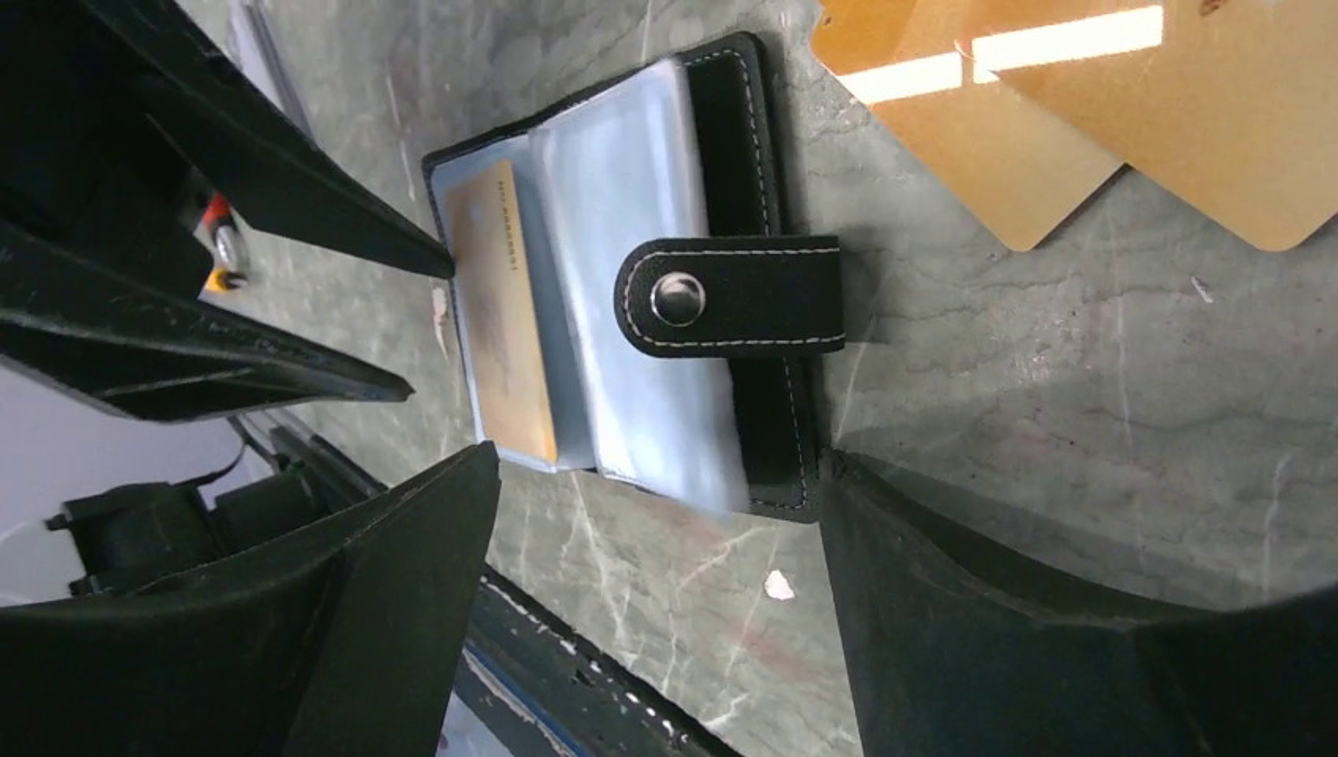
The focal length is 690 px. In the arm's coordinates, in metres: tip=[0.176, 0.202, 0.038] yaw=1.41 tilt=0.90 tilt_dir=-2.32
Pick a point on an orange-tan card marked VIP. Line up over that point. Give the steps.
Orange-tan card marked VIP: at (494, 292)
Where the gripper would land: (695, 441)
Gap right in the image ≈ -0.086 m
Gap up in the image ≈ 0.016 m
Image right, in the arm's axes = (cos(yaw), sin(yaw)) = (cos(1.41), sin(1.41)) = (0.160, 0.987)
Image up, in the arm's axes = (-sin(yaw), cos(yaw)) = (-0.987, 0.160)
Move = gap right * image right + gap up * image up = -0.086 * (0.160, 0.987) + 0.016 * (-0.987, 0.160) = (-0.030, -0.082) m
Goal = tip + move = (0.176, 0.202) + (-0.030, -0.082) = (0.146, 0.120) m
Distance to move = sqrt((-0.030)^2 + (-0.082)^2) = 0.087 m
Lined up before the move (within 0.02 m)? 0.087 >= 0.02, so no
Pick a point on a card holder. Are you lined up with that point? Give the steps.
Card holder: at (764, 275)
Where the gripper would land: (695, 441)
Gap right in the image ≈ 0.019 m
Gap up in the image ≈ 0.043 m
Image right, in the arm's axes = (cos(yaw), sin(yaw)) = (cos(1.41), sin(1.41)) = (0.160, 0.987)
Image up, in the arm's axes = (-sin(yaw), cos(yaw)) = (-0.987, 0.160)
Move = gap right * image right + gap up * image up = 0.019 * (0.160, 0.987) + 0.043 * (-0.987, 0.160) = (-0.039, 0.026) m
Goal = tip + move = (0.176, 0.202) + (-0.039, 0.026) = (0.137, 0.228) m
Distance to move = sqrt((-0.039)^2 + 0.026^2) = 0.047 m
Lined up (within 0.02 m)? 0.047 >= 0.02, so no
